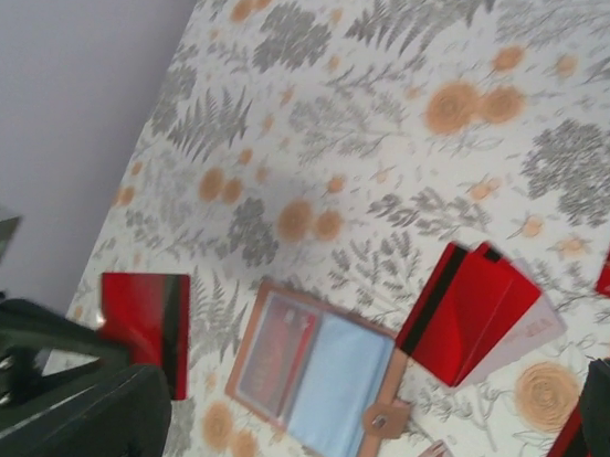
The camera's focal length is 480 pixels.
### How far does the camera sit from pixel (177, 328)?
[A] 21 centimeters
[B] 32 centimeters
B

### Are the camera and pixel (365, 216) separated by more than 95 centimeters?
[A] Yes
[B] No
B

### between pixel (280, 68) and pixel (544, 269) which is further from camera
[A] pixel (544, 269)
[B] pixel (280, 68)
B

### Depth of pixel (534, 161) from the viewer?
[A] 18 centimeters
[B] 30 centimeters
B

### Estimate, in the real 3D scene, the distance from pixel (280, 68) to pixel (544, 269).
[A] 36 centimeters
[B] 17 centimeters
A

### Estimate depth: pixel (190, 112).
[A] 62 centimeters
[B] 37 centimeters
A

